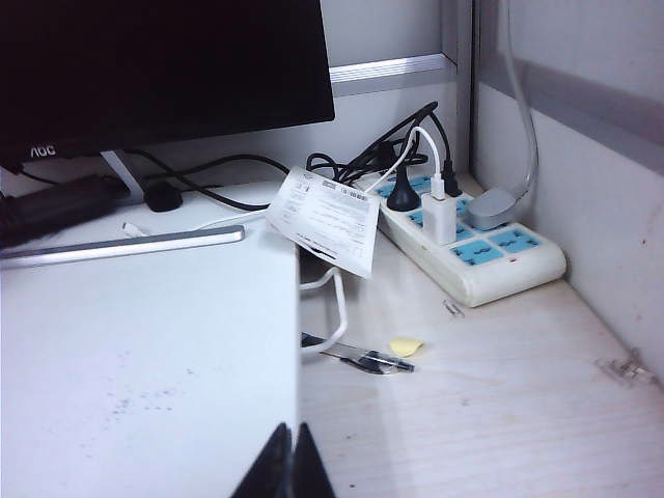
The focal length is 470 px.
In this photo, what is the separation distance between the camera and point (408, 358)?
13.98 inches

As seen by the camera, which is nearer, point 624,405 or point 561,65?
point 624,405

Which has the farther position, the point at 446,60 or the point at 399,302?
the point at 446,60

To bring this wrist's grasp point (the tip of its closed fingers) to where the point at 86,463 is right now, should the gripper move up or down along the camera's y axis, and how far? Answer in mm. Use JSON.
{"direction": "down", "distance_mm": 68}

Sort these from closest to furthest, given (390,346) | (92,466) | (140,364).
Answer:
(92,466) < (140,364) < (390,346)

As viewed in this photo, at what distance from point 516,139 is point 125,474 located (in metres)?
0.44

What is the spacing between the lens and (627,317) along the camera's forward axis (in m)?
0.33

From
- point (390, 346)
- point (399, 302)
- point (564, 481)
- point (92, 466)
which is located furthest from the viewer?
point (399, 302)

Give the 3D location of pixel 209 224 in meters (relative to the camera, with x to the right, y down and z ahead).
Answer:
(-0.127, -0.023, 0.467)

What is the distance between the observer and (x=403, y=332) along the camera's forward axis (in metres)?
0.38

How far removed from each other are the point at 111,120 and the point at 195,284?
174 mm

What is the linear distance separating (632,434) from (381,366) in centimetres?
15.9

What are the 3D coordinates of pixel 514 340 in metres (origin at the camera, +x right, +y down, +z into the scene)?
(0.133, 0.070, 0.357)

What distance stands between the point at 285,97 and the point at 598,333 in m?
0.32

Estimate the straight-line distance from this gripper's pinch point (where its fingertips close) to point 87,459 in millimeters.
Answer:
190

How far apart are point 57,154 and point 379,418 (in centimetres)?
36.5

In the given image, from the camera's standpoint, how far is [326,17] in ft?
1.78

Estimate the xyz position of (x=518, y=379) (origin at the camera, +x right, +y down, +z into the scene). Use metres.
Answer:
(0.123, 0.090, 0.323)

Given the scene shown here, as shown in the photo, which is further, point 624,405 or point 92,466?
point 624,405

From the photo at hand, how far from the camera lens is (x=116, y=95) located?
41.0cm

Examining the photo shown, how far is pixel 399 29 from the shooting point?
0.56 metres

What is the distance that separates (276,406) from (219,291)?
0.435 ft

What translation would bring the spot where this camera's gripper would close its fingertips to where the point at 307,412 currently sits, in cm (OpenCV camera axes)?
(-1.2, 7.5, 22.5)

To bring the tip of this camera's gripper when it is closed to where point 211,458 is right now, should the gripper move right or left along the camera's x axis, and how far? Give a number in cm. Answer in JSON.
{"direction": "left", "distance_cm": 5.1}

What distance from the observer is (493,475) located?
26.4cm

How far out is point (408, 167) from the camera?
583 mm

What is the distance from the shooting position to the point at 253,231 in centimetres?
44.4
